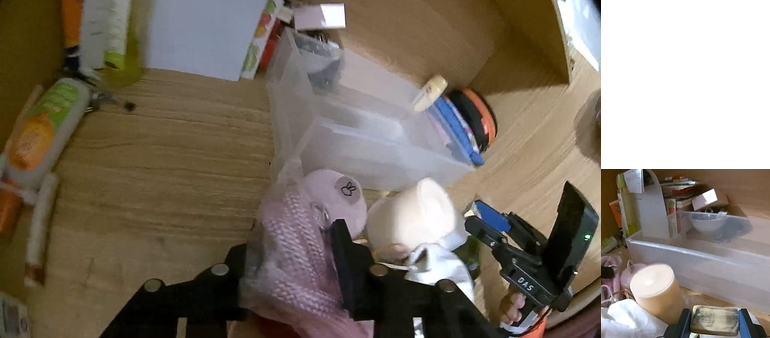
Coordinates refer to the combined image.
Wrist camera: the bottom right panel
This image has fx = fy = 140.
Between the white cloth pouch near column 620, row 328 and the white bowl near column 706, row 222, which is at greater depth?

the white bowl

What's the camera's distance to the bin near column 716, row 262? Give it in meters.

0.157 m

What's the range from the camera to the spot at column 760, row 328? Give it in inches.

3.0 in

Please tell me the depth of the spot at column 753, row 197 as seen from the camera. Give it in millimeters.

333 mm

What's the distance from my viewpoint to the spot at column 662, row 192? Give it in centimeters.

34.5 cm

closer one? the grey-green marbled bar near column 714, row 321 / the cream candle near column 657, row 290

the grey-green marbled bar

